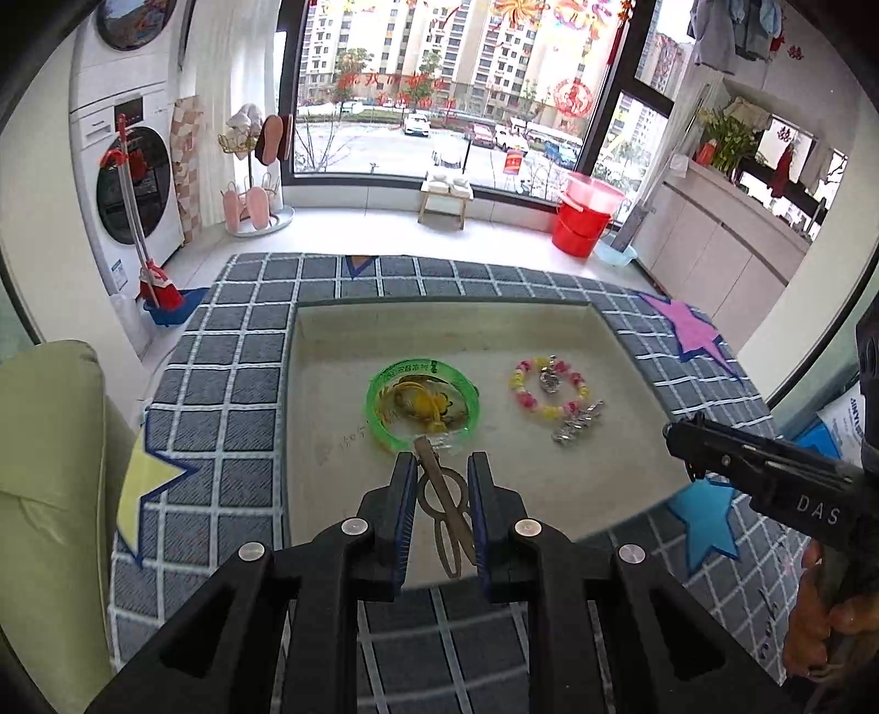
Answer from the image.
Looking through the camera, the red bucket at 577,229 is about 1.659m away.
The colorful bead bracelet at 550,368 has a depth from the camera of 0.282m.
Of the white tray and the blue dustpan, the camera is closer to the white tray.
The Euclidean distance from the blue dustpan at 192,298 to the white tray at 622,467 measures 1.329m.
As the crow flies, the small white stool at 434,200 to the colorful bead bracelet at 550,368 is 1.652m.
